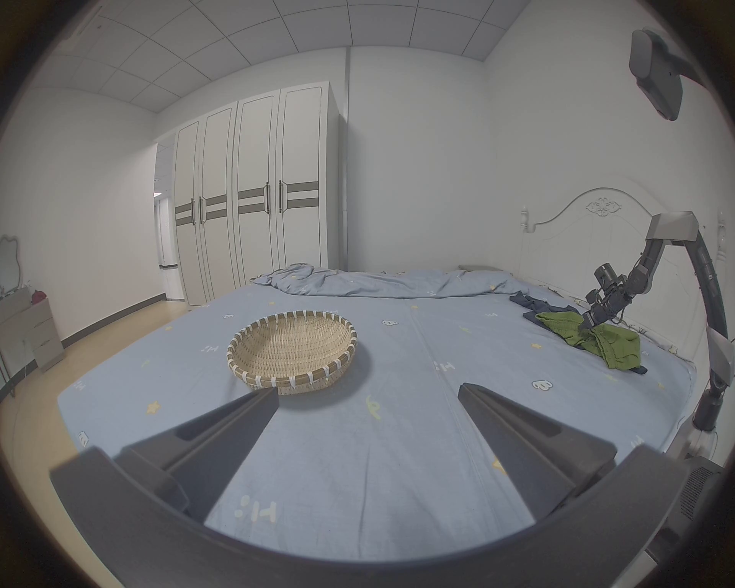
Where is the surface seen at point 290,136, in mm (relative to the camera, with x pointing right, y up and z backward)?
(-567, 1159, -1169)

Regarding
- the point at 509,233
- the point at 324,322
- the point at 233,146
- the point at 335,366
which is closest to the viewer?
the point at 335,366

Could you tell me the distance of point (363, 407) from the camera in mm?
316

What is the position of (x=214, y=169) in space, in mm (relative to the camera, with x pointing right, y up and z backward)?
(-1273, 1032, -1225)

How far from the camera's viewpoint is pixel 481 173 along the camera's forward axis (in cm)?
162.2

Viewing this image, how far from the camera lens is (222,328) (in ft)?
1.869

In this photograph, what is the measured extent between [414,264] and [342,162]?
3.933 feet

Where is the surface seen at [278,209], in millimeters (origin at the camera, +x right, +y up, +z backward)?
(-657, 625, -1329)

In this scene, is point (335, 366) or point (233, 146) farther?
point (233, 146)

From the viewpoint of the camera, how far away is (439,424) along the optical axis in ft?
0.900

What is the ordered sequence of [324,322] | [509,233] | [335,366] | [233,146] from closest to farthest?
[335,366]
[324,322]
[233,146]
[509,233]

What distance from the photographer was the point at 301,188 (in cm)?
128.9

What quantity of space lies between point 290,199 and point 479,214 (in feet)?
5.697

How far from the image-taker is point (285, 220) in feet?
4.447

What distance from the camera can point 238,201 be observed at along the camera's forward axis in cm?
130.9

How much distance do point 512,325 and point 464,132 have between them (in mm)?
1967

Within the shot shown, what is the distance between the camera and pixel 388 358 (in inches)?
17.96

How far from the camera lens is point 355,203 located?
1780mm

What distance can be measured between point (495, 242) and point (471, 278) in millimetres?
1130

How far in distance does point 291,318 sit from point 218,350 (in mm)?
227

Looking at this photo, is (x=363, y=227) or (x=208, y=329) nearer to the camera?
(x=208, y=329)

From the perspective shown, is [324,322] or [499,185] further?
[499,185]

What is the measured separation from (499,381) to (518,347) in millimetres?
195
